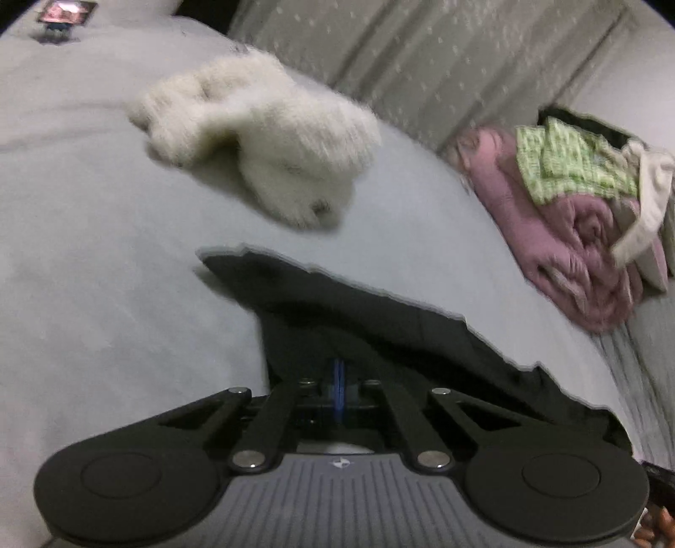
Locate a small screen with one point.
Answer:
(63, 11)

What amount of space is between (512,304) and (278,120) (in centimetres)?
46.0

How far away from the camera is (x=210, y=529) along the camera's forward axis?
38 mm

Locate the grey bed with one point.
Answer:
(105, 294)

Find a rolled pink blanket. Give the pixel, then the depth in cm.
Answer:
[569, 236], 62.9 cm

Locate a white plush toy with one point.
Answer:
(262, 143)

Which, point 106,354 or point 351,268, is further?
point 351,268

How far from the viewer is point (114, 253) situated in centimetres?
15.3

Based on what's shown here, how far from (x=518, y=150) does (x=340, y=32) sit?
1.507 meters

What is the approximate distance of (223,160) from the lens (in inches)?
11.04

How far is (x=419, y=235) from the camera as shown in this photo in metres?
0.431

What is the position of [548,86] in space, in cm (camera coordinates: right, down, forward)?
(147.3, -145.6, 149.7)

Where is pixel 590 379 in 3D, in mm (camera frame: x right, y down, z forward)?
(543, 189, 504)

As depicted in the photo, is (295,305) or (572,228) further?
(572,228)

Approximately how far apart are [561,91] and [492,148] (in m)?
0.984

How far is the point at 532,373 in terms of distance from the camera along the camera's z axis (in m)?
0.339

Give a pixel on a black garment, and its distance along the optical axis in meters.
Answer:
(379,321), 0.201 meters

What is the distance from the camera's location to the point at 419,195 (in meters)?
0.585

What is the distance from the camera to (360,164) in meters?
0.260

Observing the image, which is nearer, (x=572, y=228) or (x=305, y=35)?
(x=572, y=228)

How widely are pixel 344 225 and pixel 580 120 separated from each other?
3.596ft

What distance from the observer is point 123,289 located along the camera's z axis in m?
0.145
